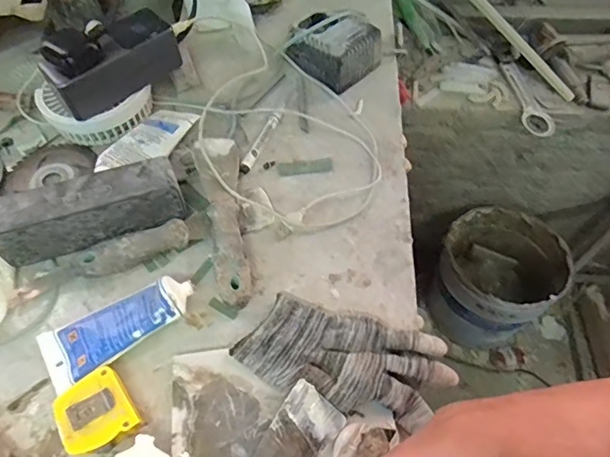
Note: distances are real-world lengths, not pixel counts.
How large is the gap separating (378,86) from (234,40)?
19.6 centimetres

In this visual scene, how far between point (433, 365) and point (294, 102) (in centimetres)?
32.9

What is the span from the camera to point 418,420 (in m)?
0.388

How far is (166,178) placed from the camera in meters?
0.455

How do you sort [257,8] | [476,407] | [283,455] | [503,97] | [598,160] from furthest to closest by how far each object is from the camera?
[598,160] → [503,97] → [257,8] → [283,455] → [476,407]

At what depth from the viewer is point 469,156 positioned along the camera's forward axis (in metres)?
1.203

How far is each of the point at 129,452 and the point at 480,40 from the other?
42.68 inches

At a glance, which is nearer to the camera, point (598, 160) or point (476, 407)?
point (476, 407)

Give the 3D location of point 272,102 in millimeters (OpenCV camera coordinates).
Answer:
(-38, -148, 585)

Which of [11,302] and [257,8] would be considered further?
[257,8]

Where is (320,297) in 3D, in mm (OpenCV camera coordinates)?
(15, 63, 456)

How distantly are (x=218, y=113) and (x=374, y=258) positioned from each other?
0.810 ft

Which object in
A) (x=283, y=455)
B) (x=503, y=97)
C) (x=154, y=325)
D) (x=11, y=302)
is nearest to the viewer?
(x=283, y=455)

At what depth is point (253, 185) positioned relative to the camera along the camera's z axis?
51.8 centimetres

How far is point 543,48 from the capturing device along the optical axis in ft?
3.515

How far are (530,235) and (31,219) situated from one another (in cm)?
126.2

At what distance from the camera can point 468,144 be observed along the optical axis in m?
1.160

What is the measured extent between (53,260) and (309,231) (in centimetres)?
24.5

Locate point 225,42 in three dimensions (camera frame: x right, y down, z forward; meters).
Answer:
(-0.103, -0.241, 0.646)

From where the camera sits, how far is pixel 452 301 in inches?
53.11

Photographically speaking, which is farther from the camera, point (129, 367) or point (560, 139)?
point (560, 139)

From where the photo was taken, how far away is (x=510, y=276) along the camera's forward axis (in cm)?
143.6

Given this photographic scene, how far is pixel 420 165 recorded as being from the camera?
1.234 meters
